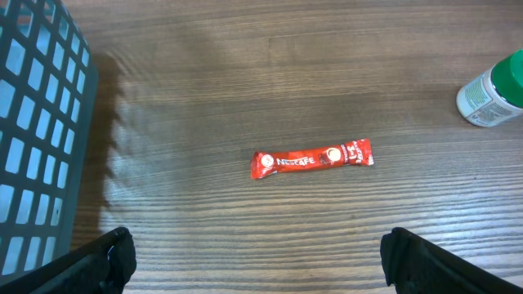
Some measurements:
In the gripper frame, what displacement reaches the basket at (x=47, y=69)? left by 7.7 inches / up by 1.2 inches / forward by 7.0 inches
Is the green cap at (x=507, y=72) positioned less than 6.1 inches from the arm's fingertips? no
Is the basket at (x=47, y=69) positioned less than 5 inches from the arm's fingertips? no
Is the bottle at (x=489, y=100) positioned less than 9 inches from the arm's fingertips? no
